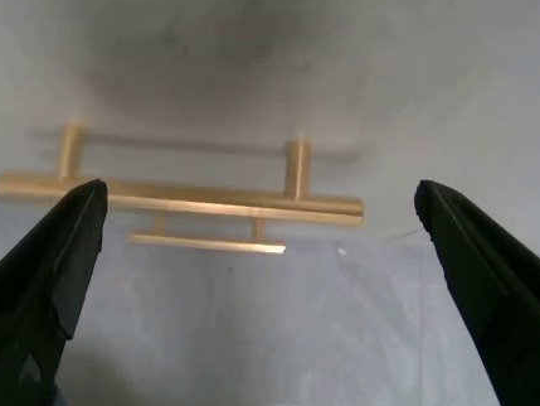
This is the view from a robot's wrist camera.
Pixel (423, 303) is at a depth of 612 mm.
Pixel (297, 319) is at a depth of 581 mm.
Pixel (397, 334) is at a depth of 596 mm.
Pixel (277, 362) is at a depth of 562 mm.
Pixel (370, 388) is at a depth of 569 mm.
Pixel (207, 353) is at a depth of 553 mm.
From the lens, pixel (422, 262) is about 626 mm away.
The actual distance between pixel (297, 319) and pixel (207, 353) is close to 133 mm.
